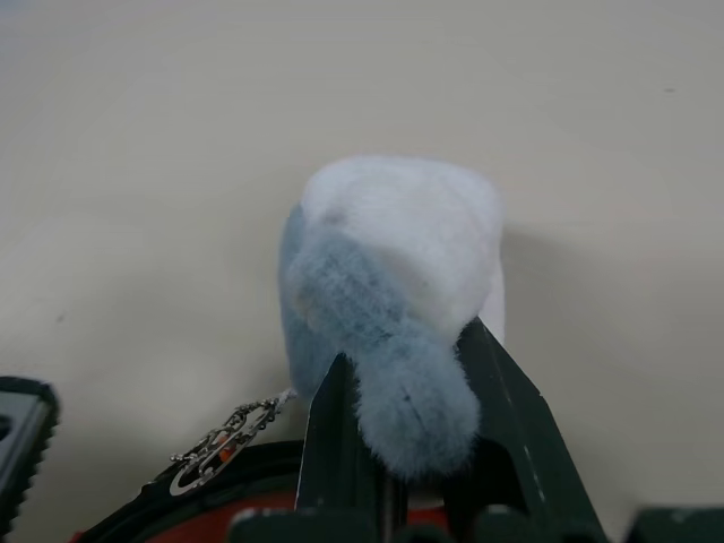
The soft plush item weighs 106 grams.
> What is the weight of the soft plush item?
The soft plush item weighs 106 grams.
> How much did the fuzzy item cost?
Can't tell from the photo
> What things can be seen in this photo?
A fuzzy plush item, a metal chain, dark gripper jaws and some red and black parts are in front of a pale, plain surface.
> how far point column 370, row 189 from the fluffy white-and-blue pom-pom at column 389, row 295
They're about 2.9 cm apart.
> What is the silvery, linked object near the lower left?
A small metal chain
